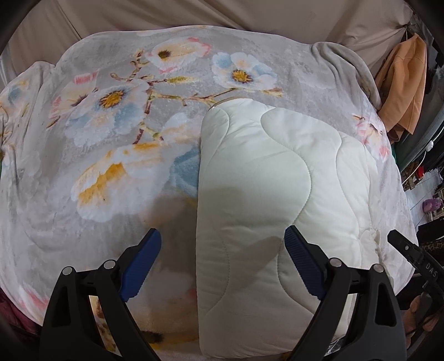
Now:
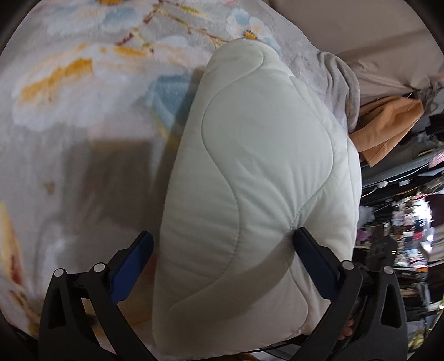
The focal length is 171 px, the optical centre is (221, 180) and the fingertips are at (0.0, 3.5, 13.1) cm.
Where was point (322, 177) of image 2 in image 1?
[300, 202]
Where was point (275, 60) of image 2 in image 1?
[241, 115]
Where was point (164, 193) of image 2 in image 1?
[195, 247]
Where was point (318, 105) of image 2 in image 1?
[294, 129]
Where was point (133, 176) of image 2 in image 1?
[177, 239]
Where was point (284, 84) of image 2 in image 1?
[249, 138]
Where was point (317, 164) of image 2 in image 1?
[290, 194]
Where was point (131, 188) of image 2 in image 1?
[178, 247]
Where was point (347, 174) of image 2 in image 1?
[333, 186]
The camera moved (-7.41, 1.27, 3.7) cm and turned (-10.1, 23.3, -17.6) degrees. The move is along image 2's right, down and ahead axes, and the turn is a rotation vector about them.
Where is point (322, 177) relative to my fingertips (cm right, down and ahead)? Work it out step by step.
Match in image 1: (300, 202)
Lens distortion: too large to triangulate
Depth by eye ≈ 11.2 cm
Right of the camera ≈ 7.6 cm
Down from the camera ≈ -0.2 cm
Offset = (right, down, depth) − fingertips = (7.6, -0.2, 11.2) − (0.0, 3.5, 13.1) = (7.6, -3.7, -1.9) cm
Between the fingers? no
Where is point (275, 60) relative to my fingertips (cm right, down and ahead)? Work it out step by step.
Match in image 1: (241, 115)
Lens distortion: too large to triangulate
Depth by eye ≈ 13.3 cm
Right of the camera ≈ 5.4 cm
Down from the camera ≈ -11.9 cm
Offset = (right, down, depth) − fingertips = (5.4, -11.9, 13.3) − (0.0, 3.5, 13.1) = (5.4, -15.4, 0.2) cm
Between the fingers? no
